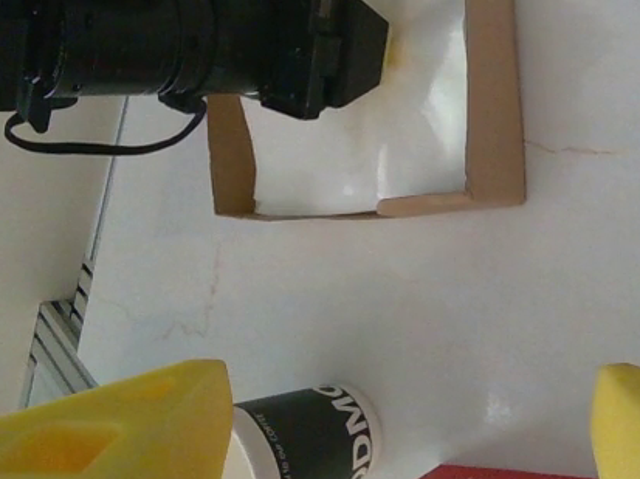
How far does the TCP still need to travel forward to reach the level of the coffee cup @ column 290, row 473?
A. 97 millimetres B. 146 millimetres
B. 146 millimetres
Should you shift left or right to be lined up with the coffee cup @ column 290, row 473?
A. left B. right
A. left
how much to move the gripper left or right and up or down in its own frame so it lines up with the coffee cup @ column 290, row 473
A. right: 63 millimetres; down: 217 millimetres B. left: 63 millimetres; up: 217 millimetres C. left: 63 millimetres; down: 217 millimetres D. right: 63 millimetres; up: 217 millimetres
C. left: 63 millimetres; down: 217 millimetres
